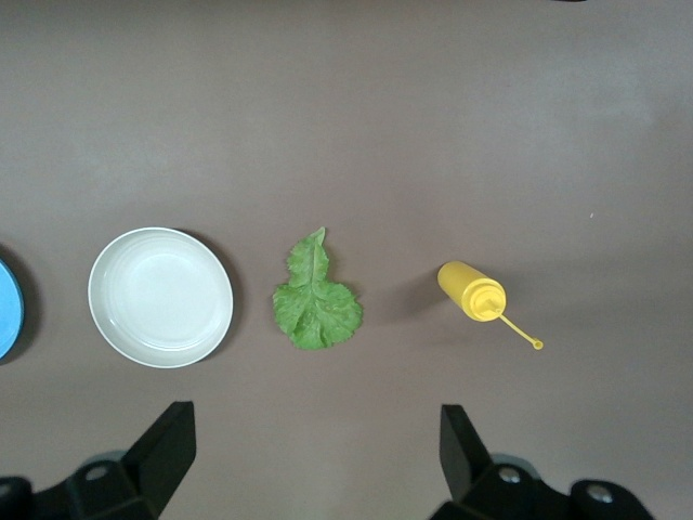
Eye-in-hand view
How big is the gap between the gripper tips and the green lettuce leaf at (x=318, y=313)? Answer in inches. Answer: 16.4
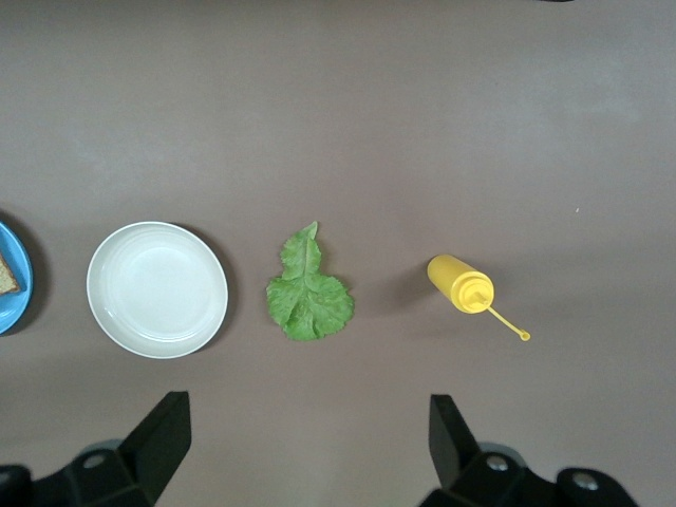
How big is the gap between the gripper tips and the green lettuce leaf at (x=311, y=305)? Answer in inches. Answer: 16.4
